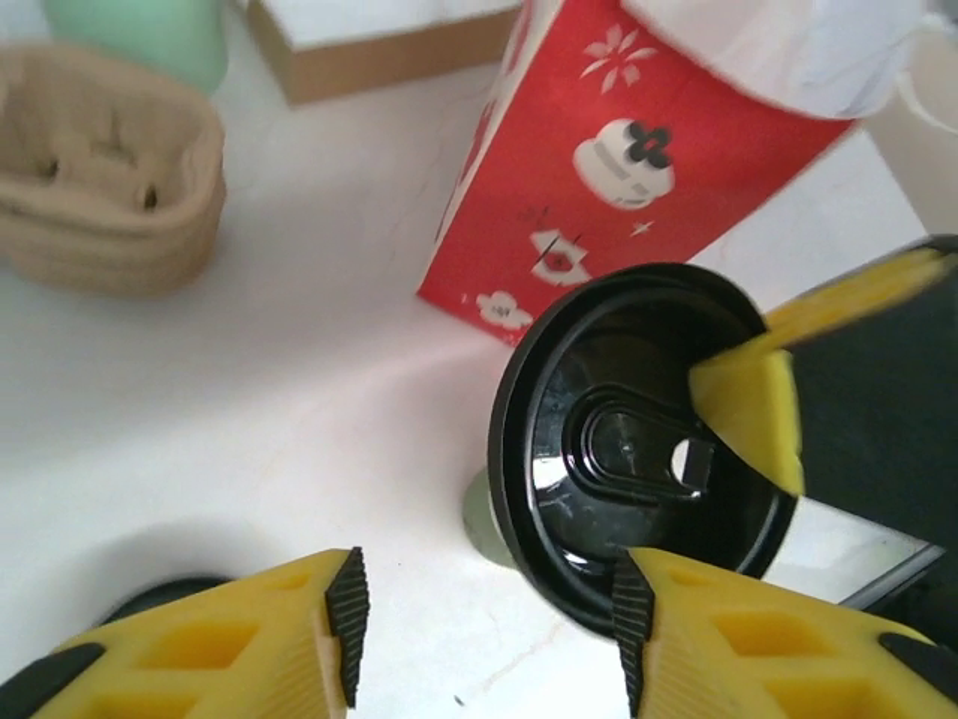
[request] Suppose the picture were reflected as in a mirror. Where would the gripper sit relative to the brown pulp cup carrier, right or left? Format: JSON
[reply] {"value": "left"}
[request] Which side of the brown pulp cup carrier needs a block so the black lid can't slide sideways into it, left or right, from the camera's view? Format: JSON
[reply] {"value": "right"}
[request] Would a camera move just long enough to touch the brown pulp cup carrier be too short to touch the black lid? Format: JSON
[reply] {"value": "no"}
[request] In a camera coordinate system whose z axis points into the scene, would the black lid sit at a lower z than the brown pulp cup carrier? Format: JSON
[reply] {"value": "yes"}
